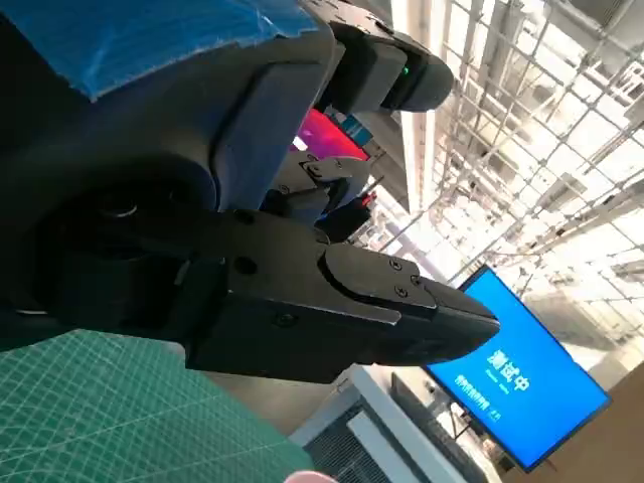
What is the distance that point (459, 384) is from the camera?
107.8 cm

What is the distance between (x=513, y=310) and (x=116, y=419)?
3.411 feet

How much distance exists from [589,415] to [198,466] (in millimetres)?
1151

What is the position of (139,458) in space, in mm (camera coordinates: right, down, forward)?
(-145, 172, 313)

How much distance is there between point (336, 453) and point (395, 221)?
11.890 feet

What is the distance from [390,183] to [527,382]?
3.628m

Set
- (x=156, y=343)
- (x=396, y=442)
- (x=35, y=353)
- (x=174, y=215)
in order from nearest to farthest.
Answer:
(x=174, y=215) < (x=35, y=353) < (x=156, y=343) < (x=396, y=442)

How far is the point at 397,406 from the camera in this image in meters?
1.043

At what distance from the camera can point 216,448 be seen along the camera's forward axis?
399 mm

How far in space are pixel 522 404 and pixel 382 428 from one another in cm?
39.8

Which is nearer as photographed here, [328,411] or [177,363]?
[177,363]

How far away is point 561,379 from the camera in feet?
3.560

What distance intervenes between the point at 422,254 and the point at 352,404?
365.6cm

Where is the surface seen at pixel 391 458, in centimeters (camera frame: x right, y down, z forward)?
(18.8, 56.4, 103.2)

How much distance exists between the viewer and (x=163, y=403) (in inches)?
15.19

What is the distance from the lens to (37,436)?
26.1 cm

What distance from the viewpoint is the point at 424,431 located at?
3.491 feet

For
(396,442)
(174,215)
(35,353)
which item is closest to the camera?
(174,215)

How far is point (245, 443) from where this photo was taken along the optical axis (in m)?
0.444

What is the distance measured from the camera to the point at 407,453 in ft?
3.357

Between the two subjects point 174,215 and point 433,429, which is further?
point 433,429

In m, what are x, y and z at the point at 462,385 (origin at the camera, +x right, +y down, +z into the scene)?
(0.390, 0.390, 1.079)

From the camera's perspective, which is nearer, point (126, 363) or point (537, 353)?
point (126, 363)
